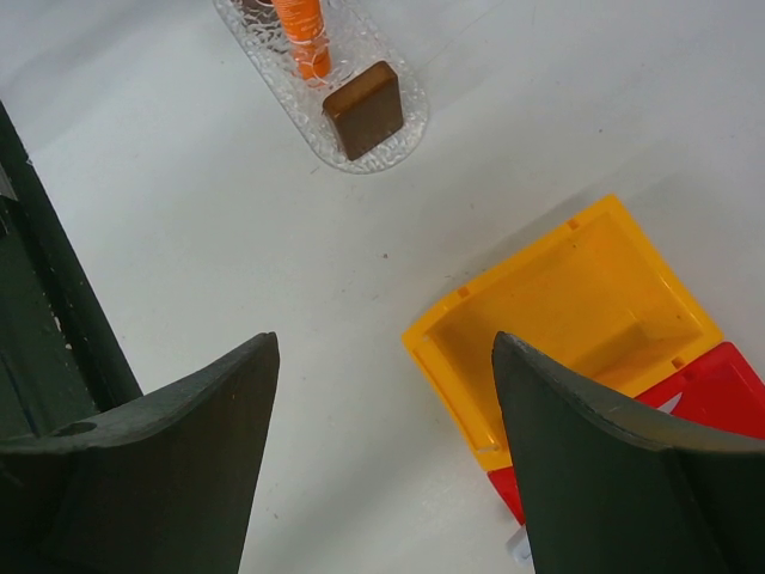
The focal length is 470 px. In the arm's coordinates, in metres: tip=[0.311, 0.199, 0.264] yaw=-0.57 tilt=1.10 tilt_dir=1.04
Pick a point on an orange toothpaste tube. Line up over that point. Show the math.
Orange toothpaste tube: at (301, 17)
Spot straight below the gripper: (412, 371)
Error right in the picture: about -0.075 m
Error up in the picture: about 0.262 m
Picture right, in the arm's axes = (cos(yaw), sin(yaw)) = (cos(-0.57), sin(-0.57)) = (0.842, -0.540)
Picture up, in the arm's axes = (-sin(yaw), cos(yaw)) = (0.540, 0.842)
Move = error right * picture right + error up * picture up = -0.075 * (0.842, -0.540) + 0.262 * (0.540, 0.842) = (0.078, 0.261) m
New position = tip + move = (0.311, 0.199) + (0.078, 0.261) = (0.389, 0.460) m
Distance to move = sqrt(0.078^2 + 0.261^2) = 0.272 m
Lined up before the move (within 0.02 m)? 0.272 >= 0.02, so no
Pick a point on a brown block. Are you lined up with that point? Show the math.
Brown block: at (365, 114)
Spot straight below the gripper: (412, 371)
Error right in the picture: about -0.031 m
Error up in the picture: about 0.194 m
Picture right, in the arm's axes = (cos(yaw), sin(yaw)) = (cos(-0.57), sin(-0.57)) = (0.842, -0.540)
Picture up, in the arm's axes = (-sin(yaw), cos(yaw)) = (0.540, 0.842)
Move = error right * picture right + error up * picture up = -0.031 * (0.842, -0.540) + 0.194 * (0.540, 0.842) = (0.079, 0.180) m
New position = tip + move = (0.311, 0.199) + (0.079, 0.180) = (0.390, 0.379) m
Distance to move = sqrt(0.079^2 + 0.180^2) = 0.197 m
Lined up (within 0.02 m)? 0.197 >= 0.02, so no
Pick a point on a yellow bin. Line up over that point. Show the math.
Yellow bin: at (588, 293)
Spot straight below the gripper: (412, 371)
Error right in the picture: about 0.146 m
Error up in the picture: about 0.061 m
Picture right, in the arm's axes = (cos(yaw), sin(yaw)) = (cos(-0.57), sin(-0.57)) = (0.842, -0.540)
Picture up, in the arm's axes = (-sin(yaw), cos(yaw)) = (0.540, 0.842)
Move = error right * picture right + error up * picture up = 0.146 * (0.842, -0.540) + 0.061 * (0.540, 0.842) = (0.156, -0.027) m
New position = tip + move = (0.311, 0.199) + (0.156, -0.027) = (0.467, 0.172) m
Distance to move = sqrt(0.156^2 + (-0.027)^2) = 0.158 m
Lined up before the move (within 0.02 m)? 0.158 >= 0.02, so no
